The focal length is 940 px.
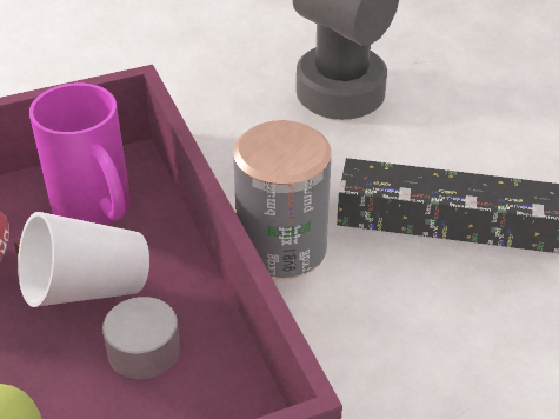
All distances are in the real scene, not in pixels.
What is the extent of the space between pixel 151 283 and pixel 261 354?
11.6 centimetres

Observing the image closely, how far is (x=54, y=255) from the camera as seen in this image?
2.126ft

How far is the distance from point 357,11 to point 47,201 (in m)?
0.316

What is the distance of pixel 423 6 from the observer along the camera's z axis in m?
1.066

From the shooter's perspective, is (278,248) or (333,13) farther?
(333,13)

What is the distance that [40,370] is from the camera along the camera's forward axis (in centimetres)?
68.6

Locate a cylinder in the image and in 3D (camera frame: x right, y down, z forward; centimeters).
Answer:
[141, 338], at (-9.8, 9.2, 66.6)

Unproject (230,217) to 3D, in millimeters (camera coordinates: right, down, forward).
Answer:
(-37, 6, 700)

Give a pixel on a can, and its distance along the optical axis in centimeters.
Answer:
[284, 194], 68.8 centimeters

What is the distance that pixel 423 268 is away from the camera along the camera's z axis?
2.506ft

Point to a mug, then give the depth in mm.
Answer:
(81, 152), 739 mm

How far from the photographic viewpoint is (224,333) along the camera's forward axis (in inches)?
27.96

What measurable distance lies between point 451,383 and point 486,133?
304 millimetres

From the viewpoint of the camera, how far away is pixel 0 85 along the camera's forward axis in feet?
3.117

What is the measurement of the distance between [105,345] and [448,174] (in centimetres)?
31.6

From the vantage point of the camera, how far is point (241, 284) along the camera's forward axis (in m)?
0.693

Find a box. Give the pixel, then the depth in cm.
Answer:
(457, 206), 76.2 cm

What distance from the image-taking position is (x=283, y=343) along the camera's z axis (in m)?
0.624

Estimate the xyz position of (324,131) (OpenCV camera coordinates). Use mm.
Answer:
(43, -75, 897)
